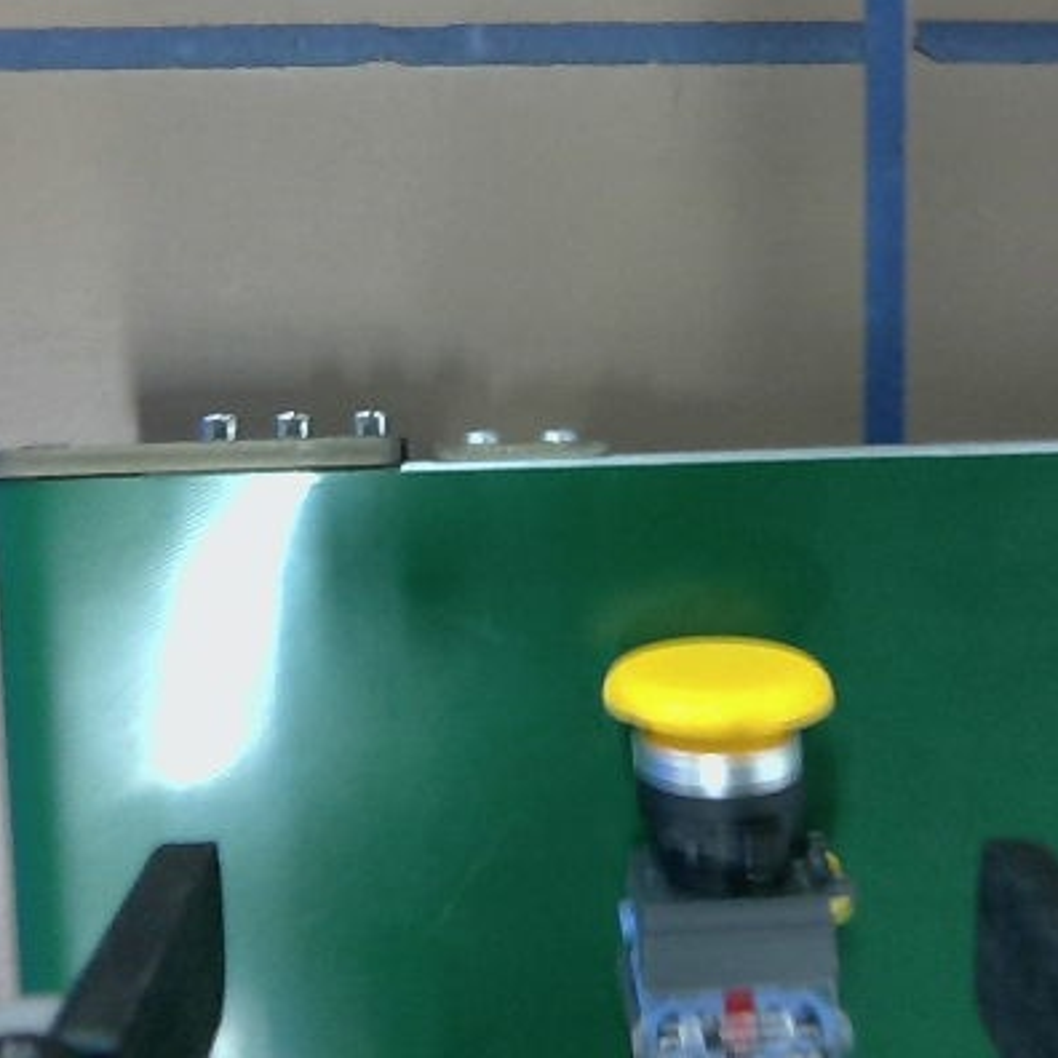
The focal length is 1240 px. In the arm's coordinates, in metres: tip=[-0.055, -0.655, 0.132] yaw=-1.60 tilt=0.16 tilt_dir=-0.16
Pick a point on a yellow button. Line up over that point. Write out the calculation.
Yellow button: pixel (712, 690)
Where the gripper would land: (576, 742)
Error right in the picture ≈ 0.025 m
Error up in the picture ≈ 0.011 m
Picture right, in the arm's axes = (cos(yaw), sin(yaw)) = (cos(-1.60), sin(-1.60)) = (-0.029, -1.000)
Picture up, in the arm's axes = (-sin(yaw), cos(yaw)) = (1.000, -0.029)
Move = error right · picture right + error up · picture up = 0.025 · (-0.029, -1.000) + 0.011 · (1.000, -0.029) = (0.010, -0.025) m
New position = tip + move = (-0.055, -0.655) + (0.010, -0.025) = (-0.045, -0.680) m
Length of the move = √(0.010² + (-0.025)²) = 0.027 m
Lined up already (within 0.02 m)? 0.027 ≥ 0.02, so no
